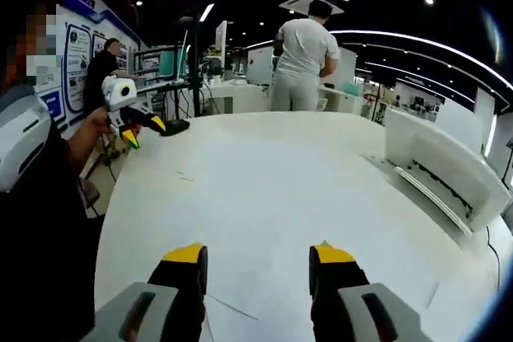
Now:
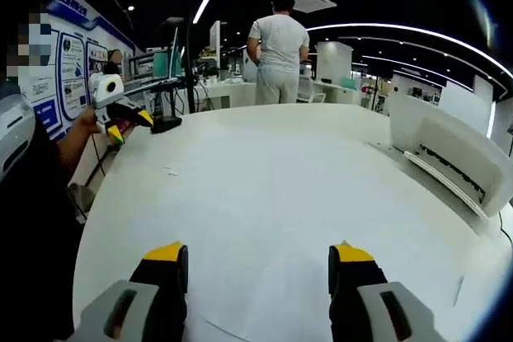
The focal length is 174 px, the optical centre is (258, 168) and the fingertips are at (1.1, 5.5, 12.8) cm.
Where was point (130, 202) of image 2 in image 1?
[147, 204]
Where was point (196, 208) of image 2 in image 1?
[208, 211]
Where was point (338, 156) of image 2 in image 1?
[334, 168]
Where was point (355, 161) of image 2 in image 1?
[348, 174]
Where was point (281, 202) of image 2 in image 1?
[281, 209]
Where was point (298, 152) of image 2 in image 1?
[298, 163]
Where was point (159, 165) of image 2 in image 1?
[172, 169]
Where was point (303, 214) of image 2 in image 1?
[298, 220]
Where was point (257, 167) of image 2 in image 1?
[262, 176]
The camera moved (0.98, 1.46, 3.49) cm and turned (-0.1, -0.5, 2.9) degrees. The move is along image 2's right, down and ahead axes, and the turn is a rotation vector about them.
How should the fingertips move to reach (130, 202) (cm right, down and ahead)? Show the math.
Match in image 1: (147, 204)
Lens distortion: too large to triangulate
Depth by eye ≈ 18.1 cm
Right of the camera ≈ -16.9 cm
Down from the camera ≈ 4.4 cm
From the fingertips = (right, down, depth) - fingertips = (-16.9, 4.4, 18.1) - (1.1, 5.5, 12.8) = (-18.0, -1.1, 5.3) cm
Is that point where the fingertips would close? no
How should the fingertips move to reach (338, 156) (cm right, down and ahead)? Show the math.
Match in image 1: (334, 168)
Lens distortion: small
Without the rotation = (334, 168) rotated by (0.1, 0.5, -2.9) degrees = (336, 164)
Disparity in y = 164 - 156 = 8 px, too small to triangulate
Depth by eye ≈ 29.7 cm
Right of the camera ≈ 14.8 cm
Down from the camera ≈ -2.3 cm
From the fingertips = (right, down, depth) - fingertips = (14.8, -2.3, 29.7) - (1.1, 5.5, 12.8) = (13.7, -7.8, 16.9) cm
Is that point where the fingertips would close? no
